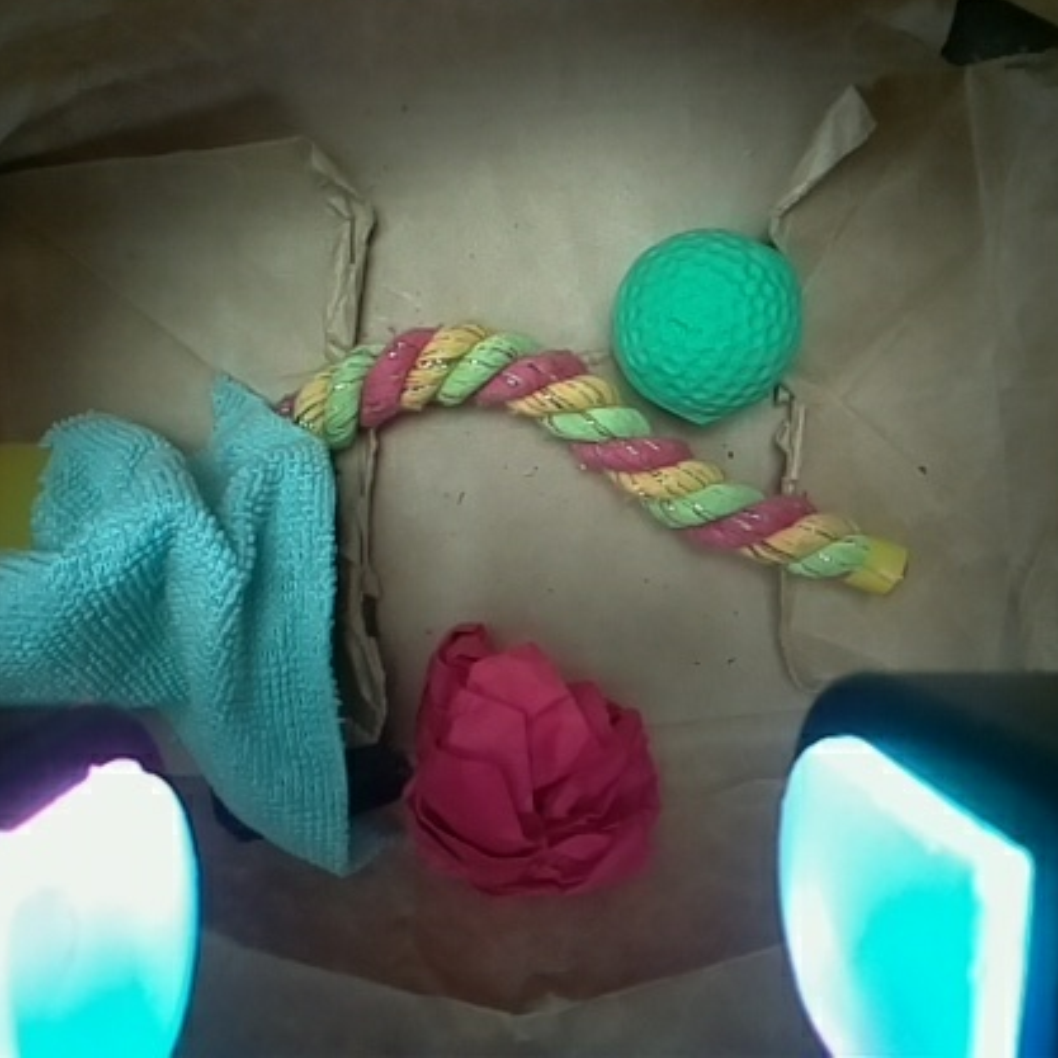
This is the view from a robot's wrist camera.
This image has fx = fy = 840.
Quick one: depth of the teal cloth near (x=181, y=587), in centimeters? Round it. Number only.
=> 15
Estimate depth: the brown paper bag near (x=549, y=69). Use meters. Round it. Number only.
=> 0.19
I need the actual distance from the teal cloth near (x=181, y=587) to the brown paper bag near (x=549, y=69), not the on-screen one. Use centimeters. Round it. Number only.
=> 14
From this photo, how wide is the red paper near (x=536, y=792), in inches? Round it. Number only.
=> 2
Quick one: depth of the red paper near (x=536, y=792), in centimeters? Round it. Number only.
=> 18
